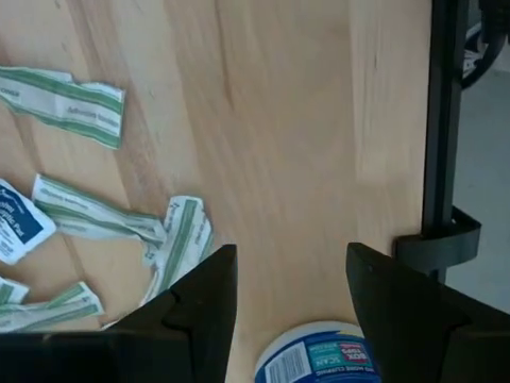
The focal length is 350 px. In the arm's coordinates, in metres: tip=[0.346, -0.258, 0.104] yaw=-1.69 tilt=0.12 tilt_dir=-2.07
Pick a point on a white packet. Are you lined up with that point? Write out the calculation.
White packet: at (1, 221)
Going straight down, the gripper lands at: (256, 161)
Offset right in the picture ≈ -0.152 m
Offset up in the picture ≈ -0.033 m
Picture right, in the arm's axes = (cos(yaw), sin(yaw)) = (cos(-1.69), sin(-1.69)) = (-0.119, -0.993)
Picture up, in the arm's axes = (-sin(yaw), cos(yaw)) = (0.993, -0.119)
Move = offset right × picture right + offset up × picture up = -0.152 × (-0.119, -0.993) + (-0.033) × (0.993, -0.119) = (-0.015, 0.155) m
New position = tip + move = (0.346, -0.258) + (-0.015, 0.155) = (0.331, -0.103) m
Distance to move = √((-0.015)² + 0.155²) = 0.156 m
Lined up (within 0.02 m)? 0.156 ≥ 0.02, so no
